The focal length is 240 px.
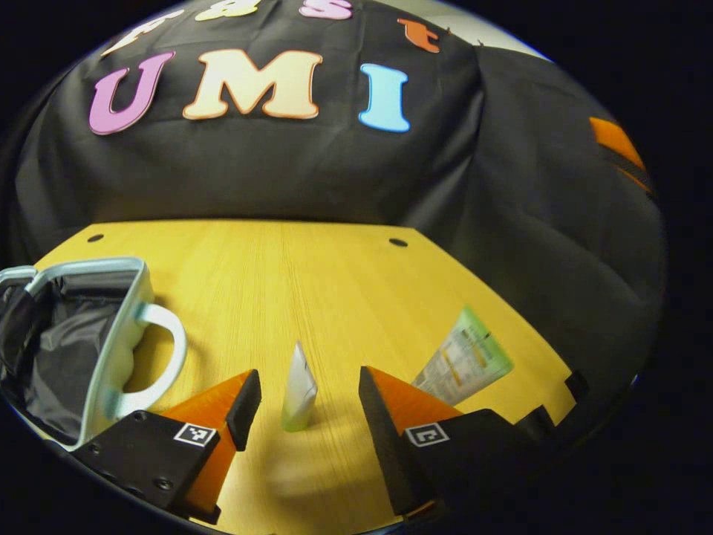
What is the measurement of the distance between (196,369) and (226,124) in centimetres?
59.0

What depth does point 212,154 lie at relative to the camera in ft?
1.474

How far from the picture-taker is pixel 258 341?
0.784 feet

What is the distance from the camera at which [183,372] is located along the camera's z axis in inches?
6.68

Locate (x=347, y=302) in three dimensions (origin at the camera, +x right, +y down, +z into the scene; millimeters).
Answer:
(-12, 58, 342)

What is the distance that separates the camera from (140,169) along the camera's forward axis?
38.0cm

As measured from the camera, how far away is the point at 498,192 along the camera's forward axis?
0.669 metres

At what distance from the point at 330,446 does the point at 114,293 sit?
340mm

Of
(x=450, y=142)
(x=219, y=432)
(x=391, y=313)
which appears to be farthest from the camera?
(x=450, y=142)

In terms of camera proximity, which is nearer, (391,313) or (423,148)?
(391,313)

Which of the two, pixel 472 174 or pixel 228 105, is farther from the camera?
pixel 472 174

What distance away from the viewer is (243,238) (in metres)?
0.479

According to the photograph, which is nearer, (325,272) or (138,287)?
(138,287)

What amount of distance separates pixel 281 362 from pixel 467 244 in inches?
28.29

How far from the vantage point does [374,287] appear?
1.291 ft

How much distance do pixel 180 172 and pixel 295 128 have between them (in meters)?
0.326

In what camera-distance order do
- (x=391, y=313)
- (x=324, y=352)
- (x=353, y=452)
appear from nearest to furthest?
1. (x=353, y=452)
2. (x=324, y=352)
3. (x=391, y=313)

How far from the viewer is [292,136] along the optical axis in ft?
1.632

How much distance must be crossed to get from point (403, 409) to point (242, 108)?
66.5 centimetres

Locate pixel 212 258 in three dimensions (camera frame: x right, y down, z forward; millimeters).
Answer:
(-263, -21, 380)

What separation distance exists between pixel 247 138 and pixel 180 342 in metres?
0.545

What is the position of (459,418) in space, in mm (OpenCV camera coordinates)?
(46, 68, 72)

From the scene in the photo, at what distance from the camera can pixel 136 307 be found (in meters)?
0.165
